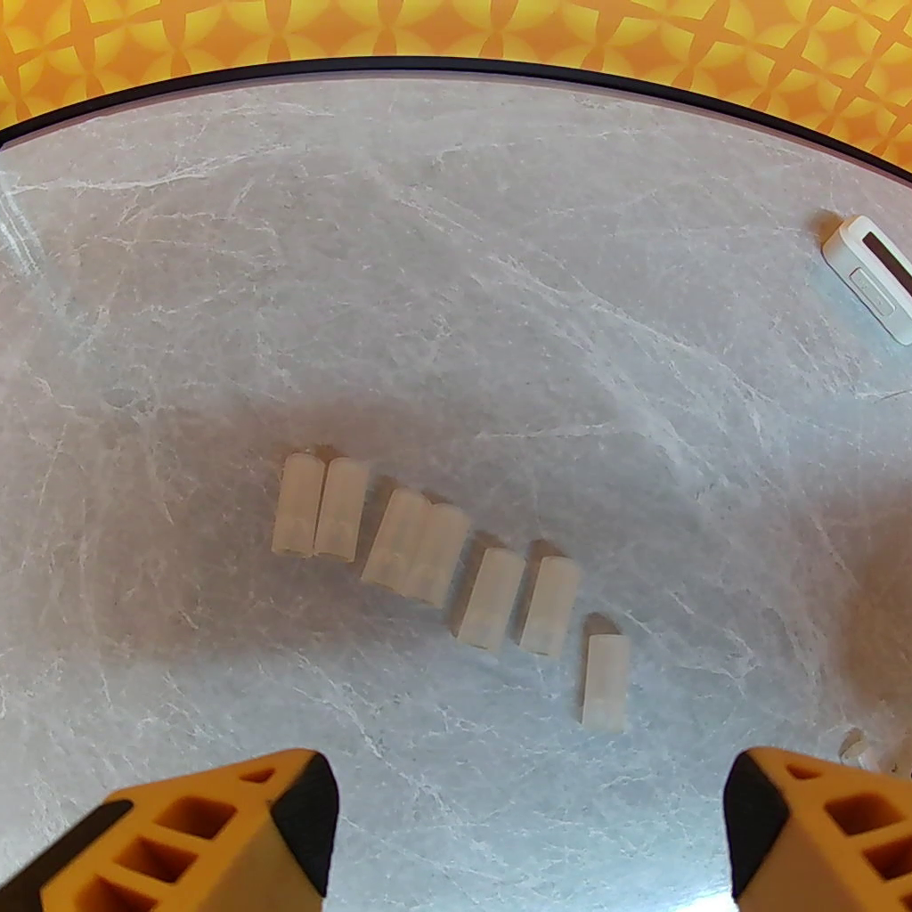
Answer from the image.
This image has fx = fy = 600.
The wooden block at (x=303, y=473) lies, in relation to the small white clock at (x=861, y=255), on the left side of it in the image.
Compared with the small white clock, the wooden block at (x=303, y=473) is, in distance from the camera, closer.
In this shot, the vertical image direction of the wooden block at (x=303, y=473) with respect to the small white clock is down.
